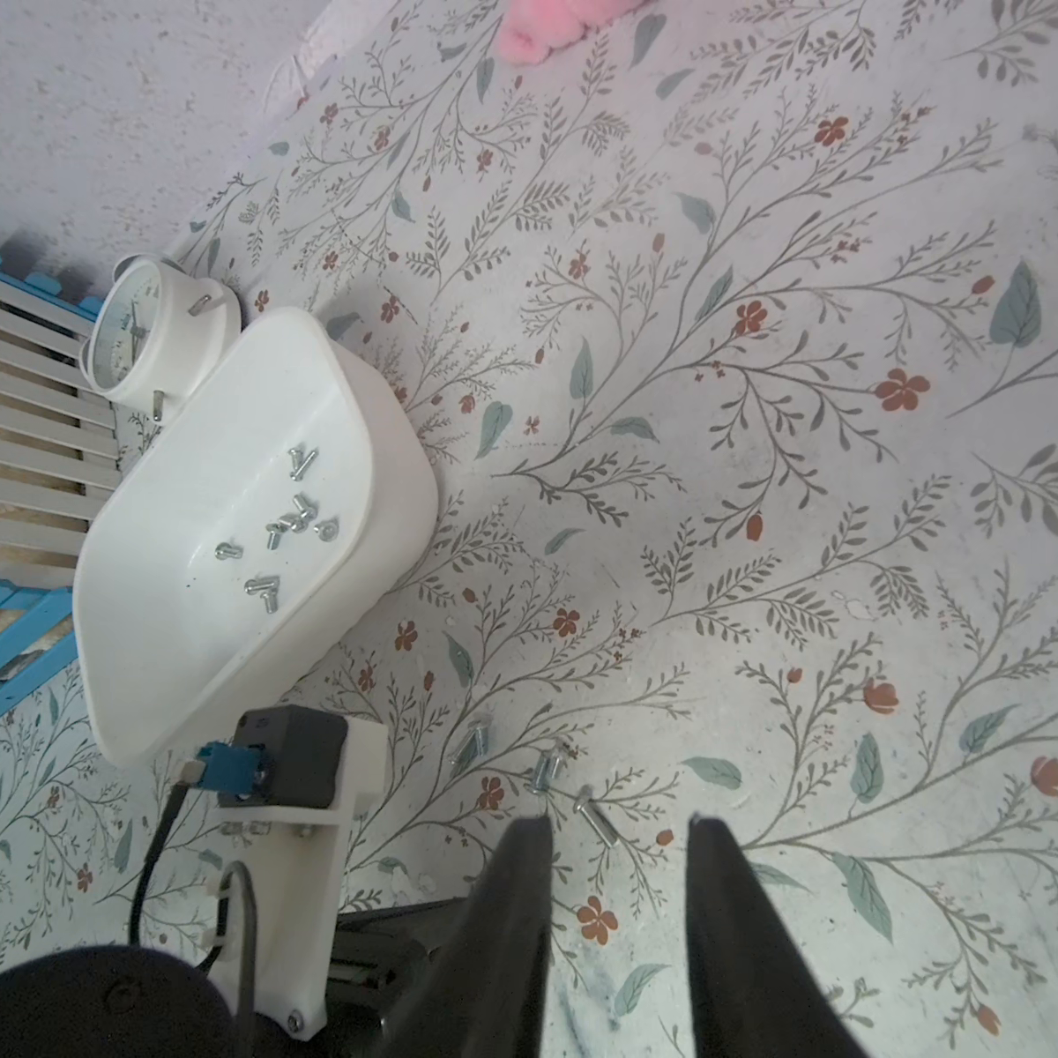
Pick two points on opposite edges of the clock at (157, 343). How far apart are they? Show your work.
Actual size ≈ 9.9 cm
Opposite edges: (130, 407), (188, 275)
Apparent size = √((188 - 130)² + (407 - 275)²) = 144 px
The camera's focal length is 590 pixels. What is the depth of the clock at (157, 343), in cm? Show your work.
Distance from the camera = focal length · actual size / apparent size = 590 · 9.9 / 144 = 40.6 cm
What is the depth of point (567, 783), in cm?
28.0
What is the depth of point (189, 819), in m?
0.392
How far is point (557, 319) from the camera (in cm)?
33.1
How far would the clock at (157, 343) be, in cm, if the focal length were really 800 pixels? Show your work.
Distance from the camera = focal length · actual size / apparent size = 800 · 9.9 / 144 = 55.0 cm
